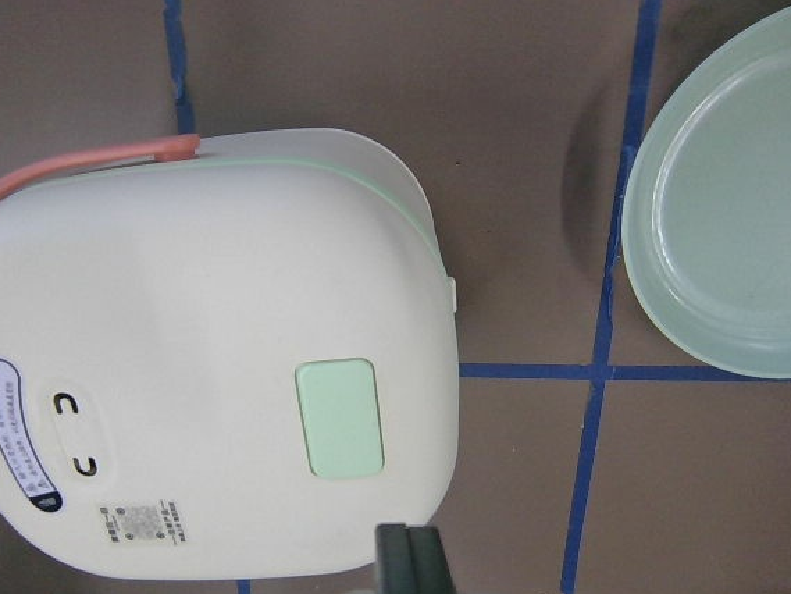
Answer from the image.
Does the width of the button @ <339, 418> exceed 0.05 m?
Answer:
No
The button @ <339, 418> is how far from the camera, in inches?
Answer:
Somewhere near 8.3 in.
